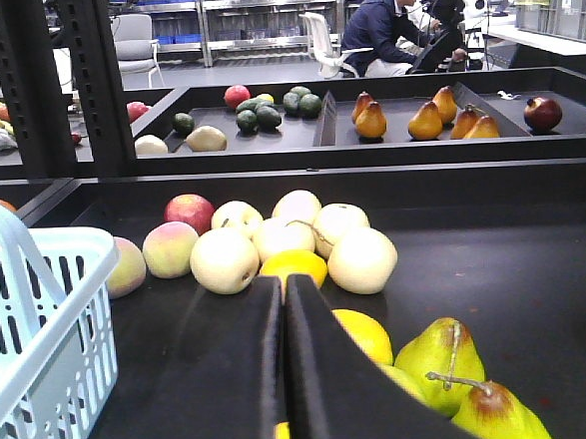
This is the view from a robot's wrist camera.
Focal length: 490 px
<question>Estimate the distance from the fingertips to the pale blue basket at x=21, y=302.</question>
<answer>10.6 in.</answer>
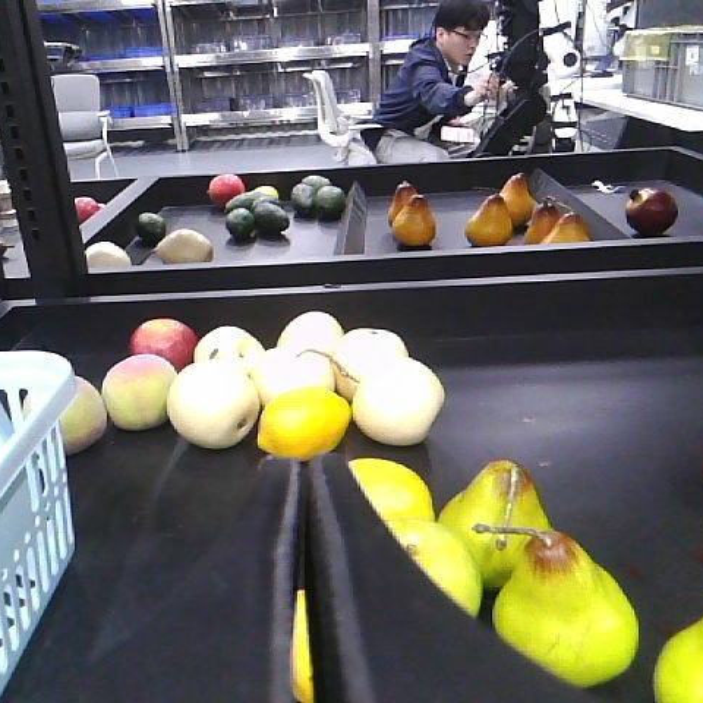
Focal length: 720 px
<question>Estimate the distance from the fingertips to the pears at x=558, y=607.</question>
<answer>12.7 in.</answer>
